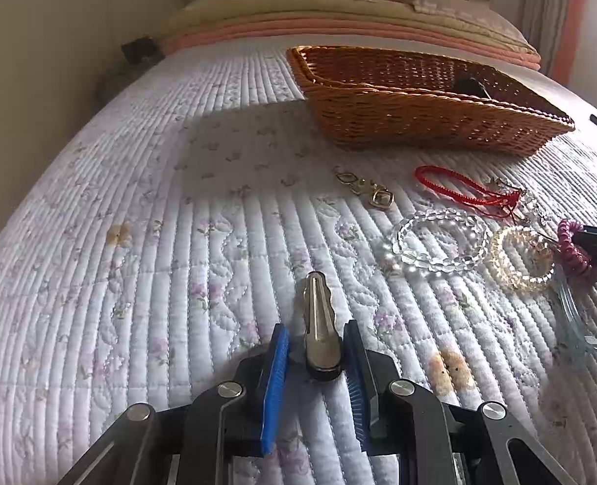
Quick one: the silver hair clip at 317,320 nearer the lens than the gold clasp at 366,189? Yes
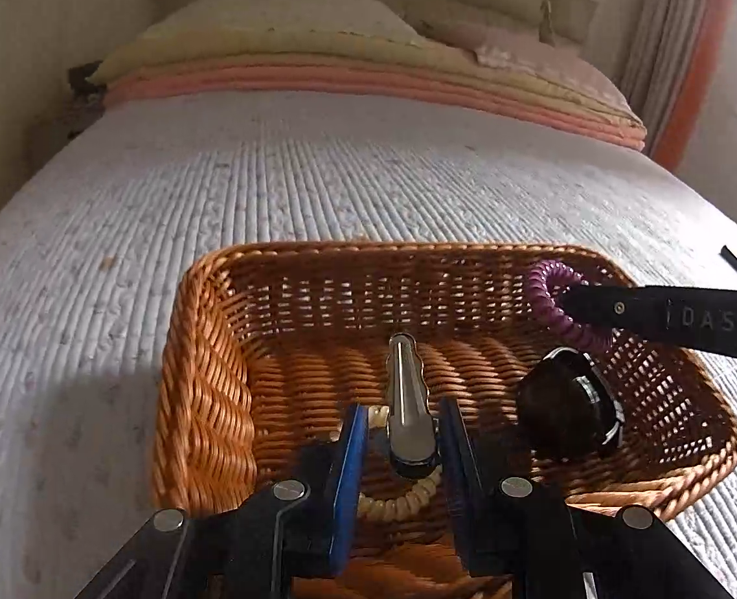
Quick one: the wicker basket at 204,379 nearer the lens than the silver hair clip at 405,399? No
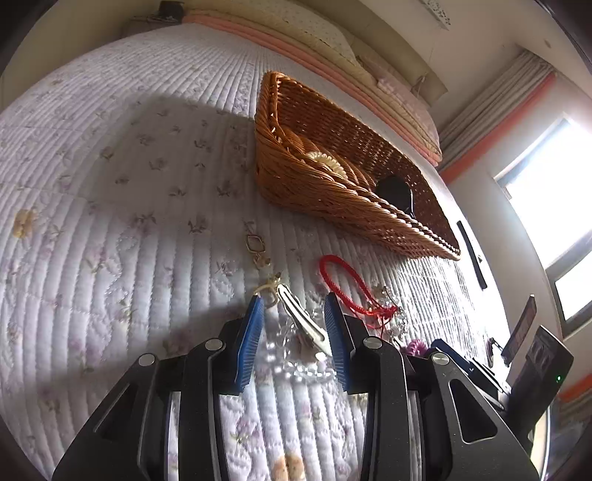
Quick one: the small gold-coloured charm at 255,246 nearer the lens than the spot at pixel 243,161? Yes
